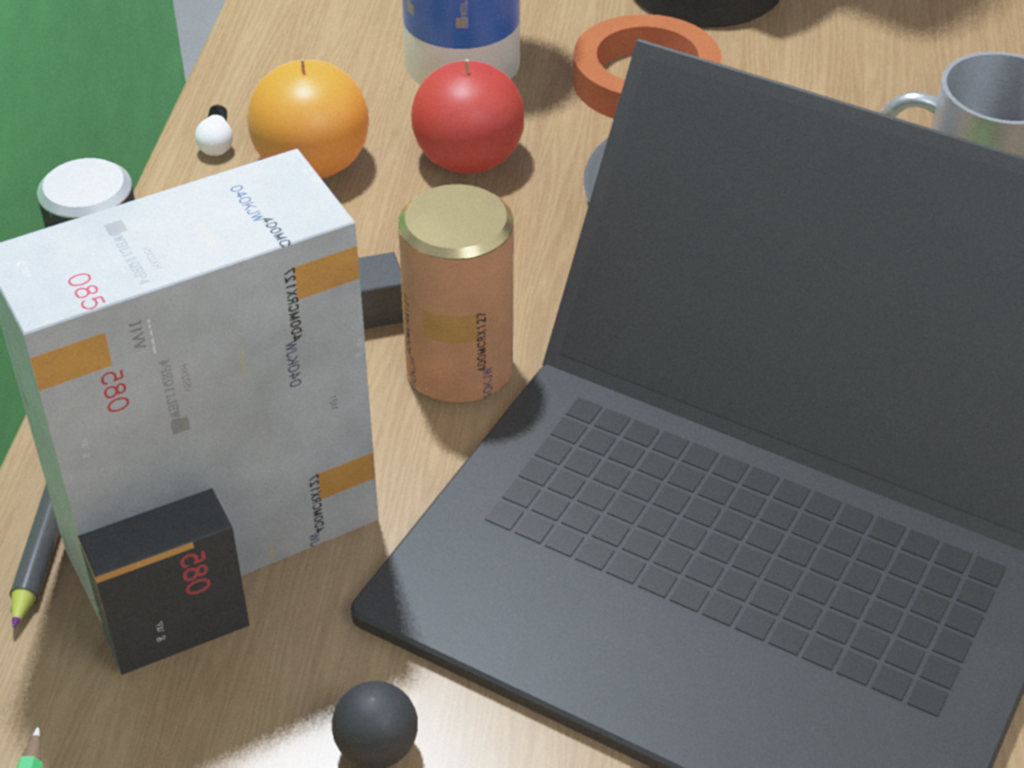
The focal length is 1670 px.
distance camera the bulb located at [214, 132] 1171 millimeters
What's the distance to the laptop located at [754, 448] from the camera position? 970 millimeters
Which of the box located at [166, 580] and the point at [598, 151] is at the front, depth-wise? the box located at [166, 580]
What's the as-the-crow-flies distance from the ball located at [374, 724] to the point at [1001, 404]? 382 millimeters
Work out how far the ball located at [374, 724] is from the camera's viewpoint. 802 millimeters
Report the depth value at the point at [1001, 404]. 909 millimeters
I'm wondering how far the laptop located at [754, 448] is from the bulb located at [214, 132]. 457 millimeters
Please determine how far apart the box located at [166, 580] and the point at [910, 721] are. 380 millimeters
